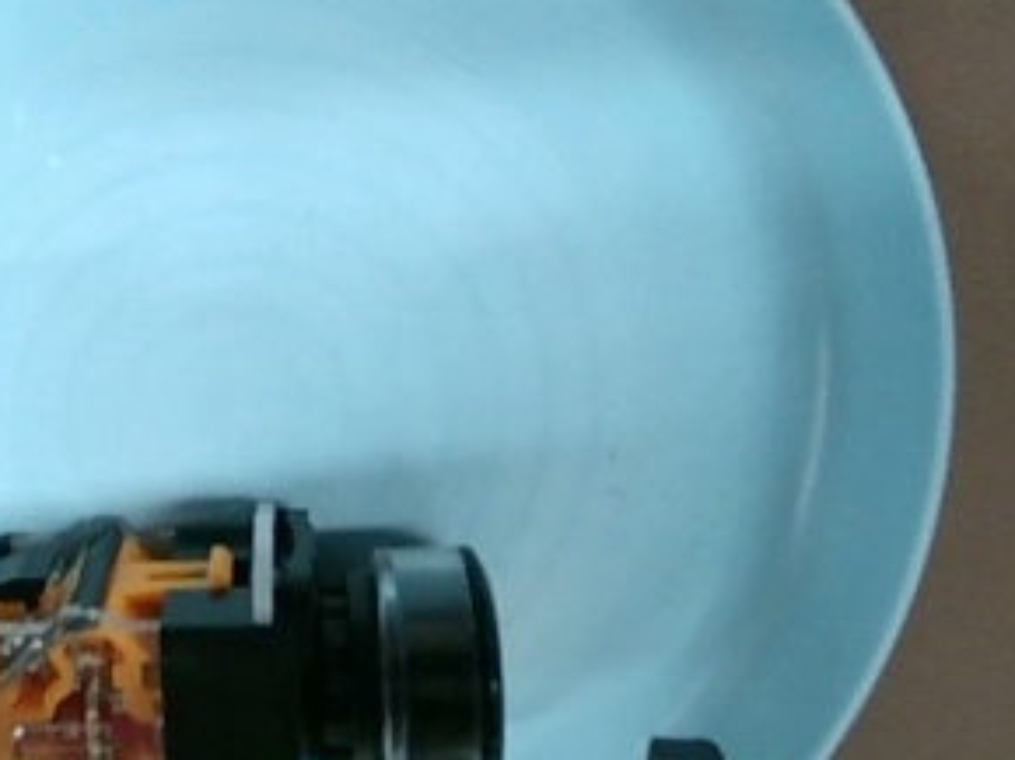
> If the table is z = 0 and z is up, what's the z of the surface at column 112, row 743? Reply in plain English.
It's 1.2 inches up.
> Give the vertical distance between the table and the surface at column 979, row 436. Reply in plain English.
Its height is 0.0 inches.
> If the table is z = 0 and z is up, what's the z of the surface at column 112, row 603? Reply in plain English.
It's 0.9 inches up.
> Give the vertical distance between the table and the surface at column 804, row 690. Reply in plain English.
It's 0.6 inches up.
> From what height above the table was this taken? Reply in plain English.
It's 7.1 inches up.
